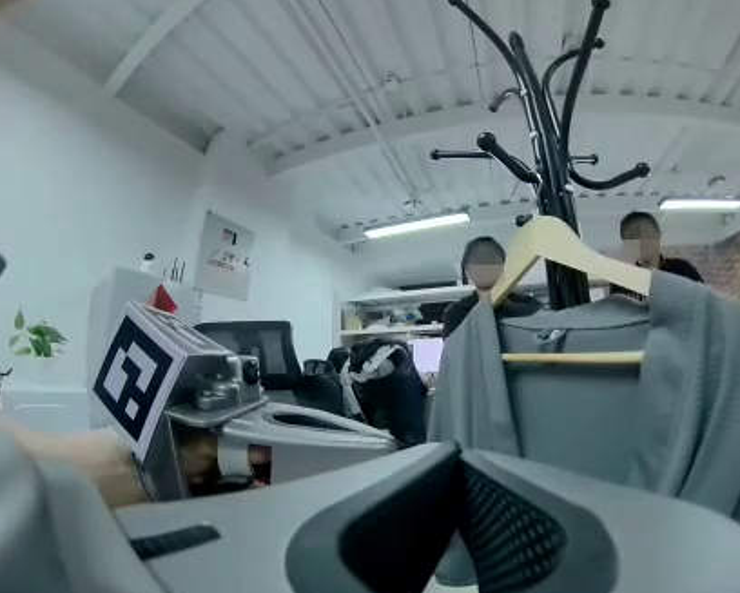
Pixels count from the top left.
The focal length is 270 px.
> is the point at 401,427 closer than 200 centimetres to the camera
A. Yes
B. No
A
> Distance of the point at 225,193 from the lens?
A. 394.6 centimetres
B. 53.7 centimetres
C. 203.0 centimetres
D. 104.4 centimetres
C
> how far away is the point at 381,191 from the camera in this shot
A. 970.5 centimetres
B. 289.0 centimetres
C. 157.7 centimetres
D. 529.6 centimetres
B
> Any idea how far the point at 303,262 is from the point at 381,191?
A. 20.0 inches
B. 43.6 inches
B
